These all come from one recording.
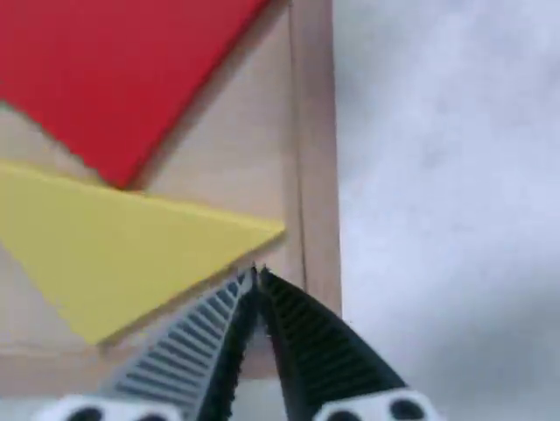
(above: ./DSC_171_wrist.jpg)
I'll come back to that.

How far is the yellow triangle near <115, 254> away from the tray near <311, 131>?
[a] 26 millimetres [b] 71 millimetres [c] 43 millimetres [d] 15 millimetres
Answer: b
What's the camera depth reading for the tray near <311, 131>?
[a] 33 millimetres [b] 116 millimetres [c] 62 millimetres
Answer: b
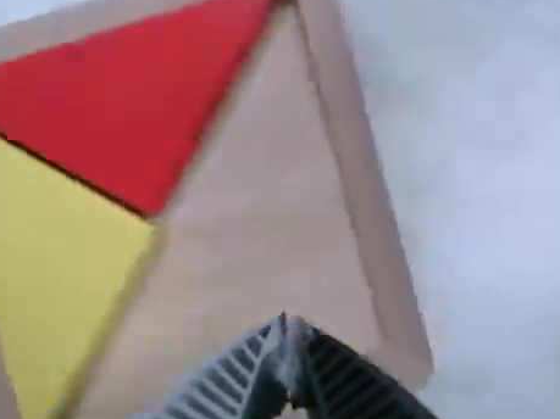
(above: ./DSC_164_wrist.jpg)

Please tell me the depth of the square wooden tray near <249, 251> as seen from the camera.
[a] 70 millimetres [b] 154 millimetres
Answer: b
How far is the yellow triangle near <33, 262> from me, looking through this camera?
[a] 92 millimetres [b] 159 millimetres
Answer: b
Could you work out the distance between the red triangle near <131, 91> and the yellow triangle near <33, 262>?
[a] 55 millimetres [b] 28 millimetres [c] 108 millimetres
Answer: a
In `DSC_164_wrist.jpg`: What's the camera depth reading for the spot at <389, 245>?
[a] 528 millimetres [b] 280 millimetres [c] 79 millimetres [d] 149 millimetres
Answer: d
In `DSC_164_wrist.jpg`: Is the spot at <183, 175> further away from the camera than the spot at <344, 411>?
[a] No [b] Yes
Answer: b
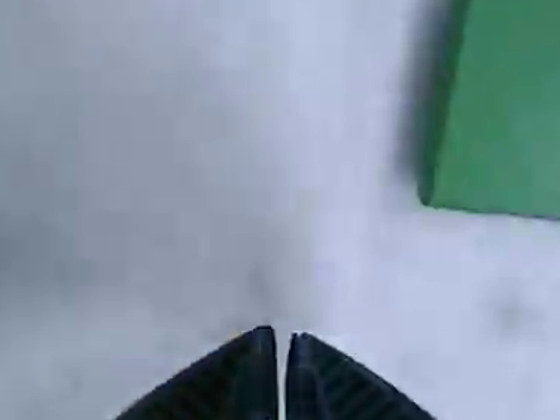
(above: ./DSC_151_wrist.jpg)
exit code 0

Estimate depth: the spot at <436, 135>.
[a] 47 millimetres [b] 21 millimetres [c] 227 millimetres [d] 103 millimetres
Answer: d
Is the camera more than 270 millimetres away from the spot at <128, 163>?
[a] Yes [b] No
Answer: b
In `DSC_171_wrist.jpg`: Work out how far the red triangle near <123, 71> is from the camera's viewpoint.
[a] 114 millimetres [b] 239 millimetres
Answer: a
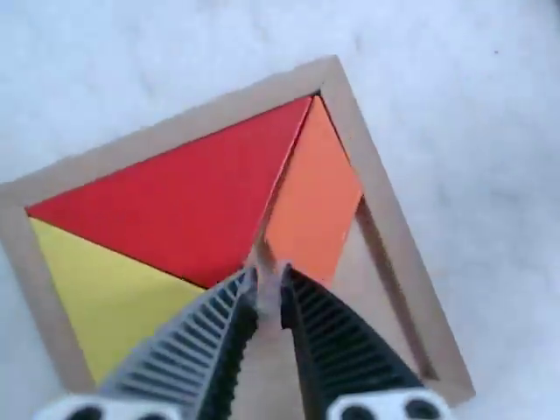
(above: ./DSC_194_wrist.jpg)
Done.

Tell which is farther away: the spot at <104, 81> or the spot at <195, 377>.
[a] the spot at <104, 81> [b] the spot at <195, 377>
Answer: a
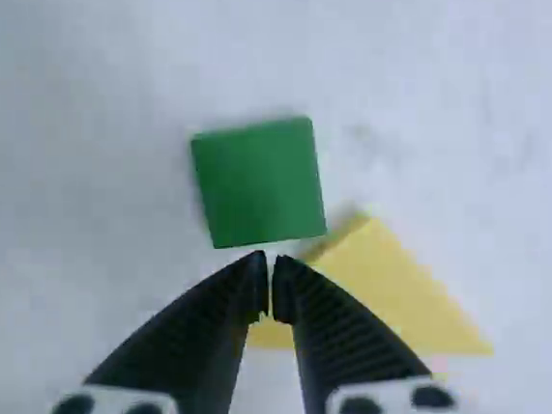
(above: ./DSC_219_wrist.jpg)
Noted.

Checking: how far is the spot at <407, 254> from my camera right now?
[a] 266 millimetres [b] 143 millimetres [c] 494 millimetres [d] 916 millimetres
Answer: b
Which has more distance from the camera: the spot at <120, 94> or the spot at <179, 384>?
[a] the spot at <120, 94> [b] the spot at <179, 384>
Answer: a
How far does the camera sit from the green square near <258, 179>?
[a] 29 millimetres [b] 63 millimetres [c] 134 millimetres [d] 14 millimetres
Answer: c
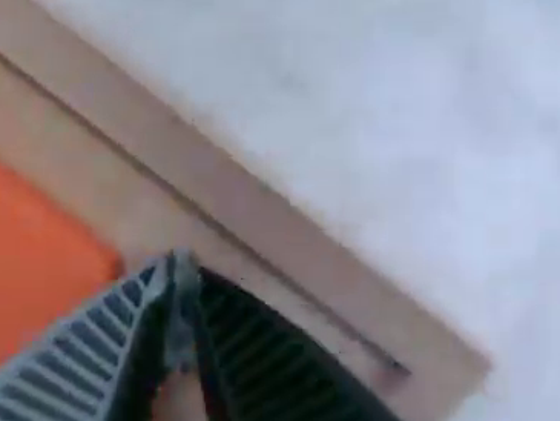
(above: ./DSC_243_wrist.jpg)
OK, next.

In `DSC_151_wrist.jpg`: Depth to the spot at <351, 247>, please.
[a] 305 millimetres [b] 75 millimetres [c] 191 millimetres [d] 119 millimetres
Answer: d
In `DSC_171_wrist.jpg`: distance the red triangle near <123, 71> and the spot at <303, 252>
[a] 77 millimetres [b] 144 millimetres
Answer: a
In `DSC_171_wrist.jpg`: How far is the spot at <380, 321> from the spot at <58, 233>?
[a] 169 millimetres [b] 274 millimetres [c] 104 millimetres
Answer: c
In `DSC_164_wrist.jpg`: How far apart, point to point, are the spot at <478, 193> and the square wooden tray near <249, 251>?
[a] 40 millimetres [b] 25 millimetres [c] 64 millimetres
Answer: c
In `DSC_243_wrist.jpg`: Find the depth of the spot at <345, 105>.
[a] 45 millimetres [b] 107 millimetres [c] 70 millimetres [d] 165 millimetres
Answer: b
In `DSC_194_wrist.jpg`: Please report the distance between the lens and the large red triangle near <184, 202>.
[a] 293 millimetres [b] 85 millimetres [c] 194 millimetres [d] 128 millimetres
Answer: d
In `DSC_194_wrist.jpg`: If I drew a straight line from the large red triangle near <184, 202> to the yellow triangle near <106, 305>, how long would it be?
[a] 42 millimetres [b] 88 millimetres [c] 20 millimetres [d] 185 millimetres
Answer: a
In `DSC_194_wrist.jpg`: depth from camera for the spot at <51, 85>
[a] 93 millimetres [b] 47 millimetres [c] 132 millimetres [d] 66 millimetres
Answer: c
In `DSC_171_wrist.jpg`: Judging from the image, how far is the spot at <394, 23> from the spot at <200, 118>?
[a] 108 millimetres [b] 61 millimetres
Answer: b
